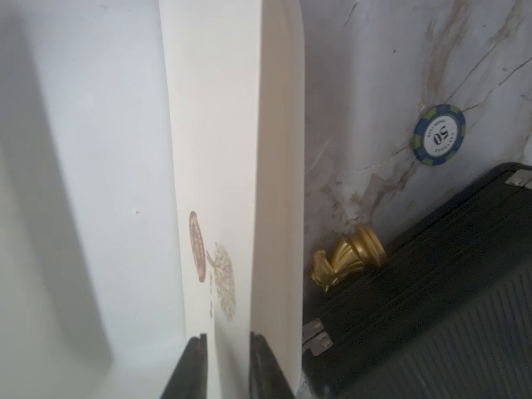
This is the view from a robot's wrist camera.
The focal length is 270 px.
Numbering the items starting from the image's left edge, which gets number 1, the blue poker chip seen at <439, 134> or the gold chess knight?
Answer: the gold chess knight
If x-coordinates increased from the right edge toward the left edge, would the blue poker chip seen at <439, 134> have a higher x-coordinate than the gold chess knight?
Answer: no
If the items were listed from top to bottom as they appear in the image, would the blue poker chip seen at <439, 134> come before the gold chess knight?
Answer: yes
